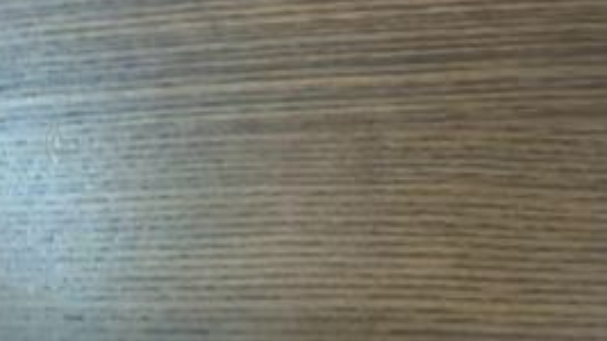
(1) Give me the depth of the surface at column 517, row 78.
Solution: 0.154 m.
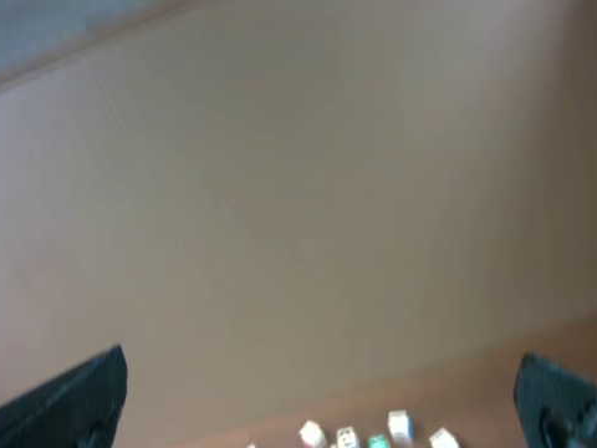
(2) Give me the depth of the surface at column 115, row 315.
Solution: 0.781 m.
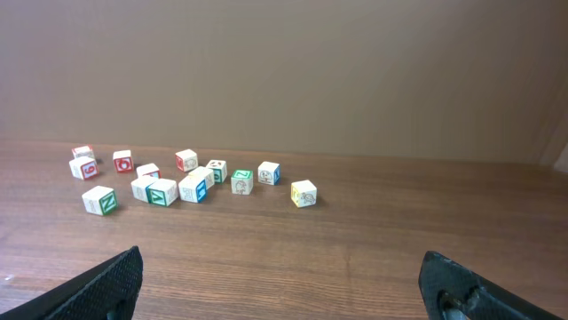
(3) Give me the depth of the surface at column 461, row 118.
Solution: 0.583 m.
